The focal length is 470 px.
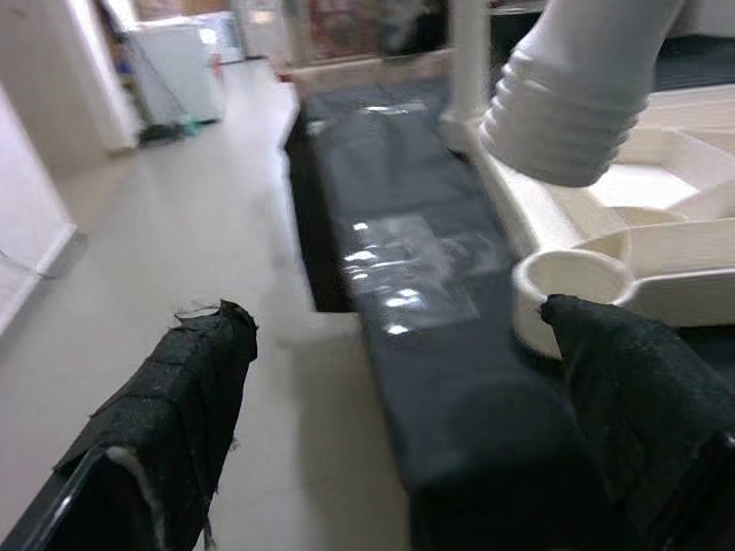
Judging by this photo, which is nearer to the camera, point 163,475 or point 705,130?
point 163,475

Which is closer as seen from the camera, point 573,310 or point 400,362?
point 573,310

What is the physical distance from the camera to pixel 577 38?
143 millimetres

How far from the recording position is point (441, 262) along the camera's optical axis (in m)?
0.326

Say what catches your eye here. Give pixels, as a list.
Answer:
- corner socket (572, 288)

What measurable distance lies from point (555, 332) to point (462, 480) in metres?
0.112

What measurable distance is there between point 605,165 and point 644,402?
12.1 centimetres

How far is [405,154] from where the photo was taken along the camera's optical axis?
1.683 feet

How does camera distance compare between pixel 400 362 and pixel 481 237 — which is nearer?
pixel 400 362

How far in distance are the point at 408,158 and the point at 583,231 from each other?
23.2 cm

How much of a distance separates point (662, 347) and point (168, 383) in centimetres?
7.6

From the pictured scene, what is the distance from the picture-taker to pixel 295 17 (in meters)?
1.088

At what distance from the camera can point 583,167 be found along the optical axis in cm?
16.3

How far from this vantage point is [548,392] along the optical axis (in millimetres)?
218

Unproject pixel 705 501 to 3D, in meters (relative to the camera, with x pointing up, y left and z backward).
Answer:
(-0.030, -0.043, -0.061)

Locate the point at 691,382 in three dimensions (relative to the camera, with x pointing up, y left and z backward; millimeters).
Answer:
(-15, -44, -65)

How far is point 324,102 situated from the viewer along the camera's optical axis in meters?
0.761

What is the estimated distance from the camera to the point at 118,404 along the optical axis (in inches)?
2.58
